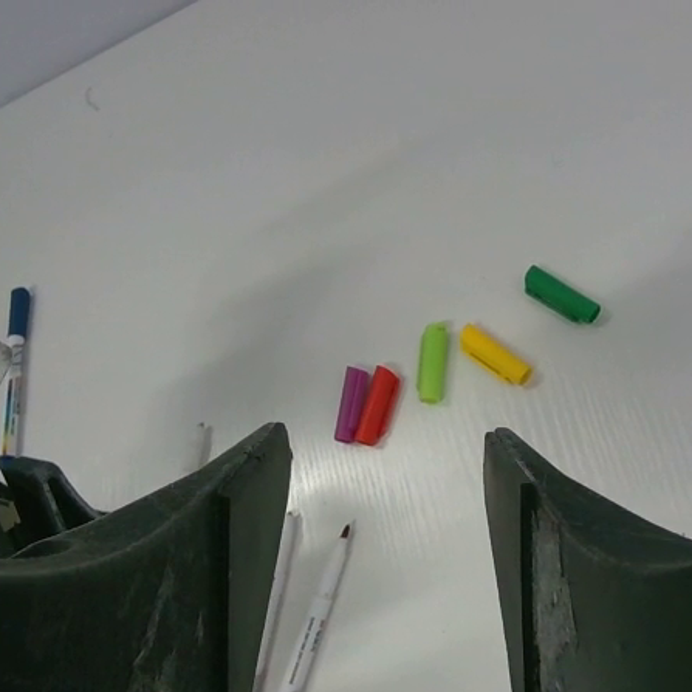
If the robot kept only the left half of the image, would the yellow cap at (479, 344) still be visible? no
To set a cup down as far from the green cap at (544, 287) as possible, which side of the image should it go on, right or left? left
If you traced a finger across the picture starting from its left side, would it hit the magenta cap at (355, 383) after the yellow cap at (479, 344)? no
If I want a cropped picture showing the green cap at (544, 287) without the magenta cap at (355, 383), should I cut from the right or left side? left
